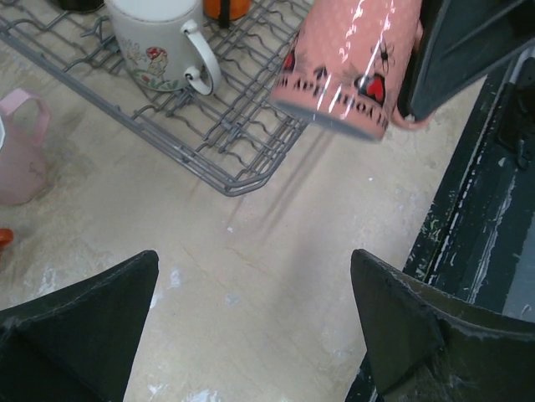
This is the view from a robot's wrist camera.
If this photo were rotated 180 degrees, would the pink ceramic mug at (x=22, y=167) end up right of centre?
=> yes
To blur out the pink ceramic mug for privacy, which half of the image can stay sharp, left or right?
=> right
